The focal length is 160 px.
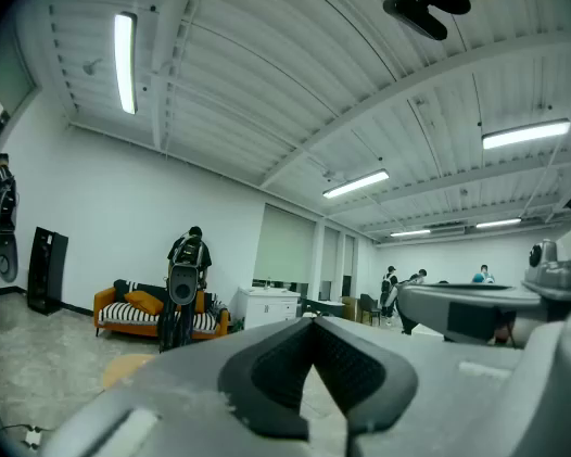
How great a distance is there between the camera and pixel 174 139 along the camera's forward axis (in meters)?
2.21

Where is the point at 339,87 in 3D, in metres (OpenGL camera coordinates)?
(0.464, 1.355, -1.226)

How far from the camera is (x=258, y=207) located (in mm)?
3192

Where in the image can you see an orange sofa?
(148, 321)

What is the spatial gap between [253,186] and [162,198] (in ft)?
5.05

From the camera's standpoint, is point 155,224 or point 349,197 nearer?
point 155,224

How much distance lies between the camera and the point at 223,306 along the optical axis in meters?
2.07

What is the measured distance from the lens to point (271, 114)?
1688 millimetres

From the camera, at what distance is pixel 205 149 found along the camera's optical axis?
242.6cm

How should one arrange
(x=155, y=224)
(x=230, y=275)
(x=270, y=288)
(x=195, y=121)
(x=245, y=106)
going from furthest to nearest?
1. (x=270, y=288)
2. (x=230, y=275)
3. (x=155, y=224)
4. (x=195, y=121)
5. (x=245, y=106)

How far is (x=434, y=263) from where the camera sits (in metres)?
3.50

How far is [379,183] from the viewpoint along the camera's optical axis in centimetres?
252.5

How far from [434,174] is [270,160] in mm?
2645

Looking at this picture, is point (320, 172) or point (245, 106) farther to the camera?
point (320, 172)

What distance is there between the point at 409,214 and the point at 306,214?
8.340 ft

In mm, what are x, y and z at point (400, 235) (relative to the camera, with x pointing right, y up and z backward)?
(3255, -167, -3982)

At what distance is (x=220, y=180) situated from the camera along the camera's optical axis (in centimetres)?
285.0

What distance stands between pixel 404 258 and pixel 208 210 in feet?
17.75
